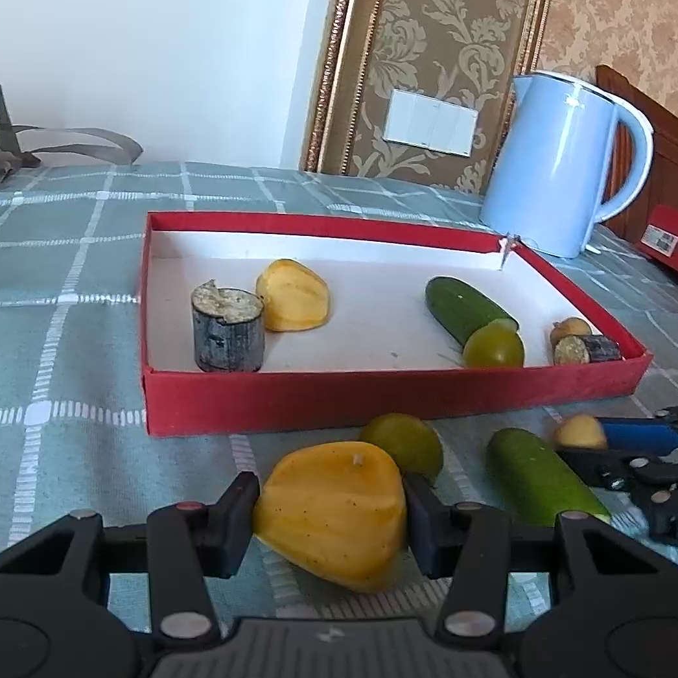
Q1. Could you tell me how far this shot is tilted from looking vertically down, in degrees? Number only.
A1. 60

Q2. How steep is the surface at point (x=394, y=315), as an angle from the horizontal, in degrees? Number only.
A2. 1

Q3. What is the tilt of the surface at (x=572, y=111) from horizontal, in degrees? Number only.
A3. 87

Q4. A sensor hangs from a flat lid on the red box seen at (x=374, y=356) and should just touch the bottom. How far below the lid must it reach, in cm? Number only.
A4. 3.0

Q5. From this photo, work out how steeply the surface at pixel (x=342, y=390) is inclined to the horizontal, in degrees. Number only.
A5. 86

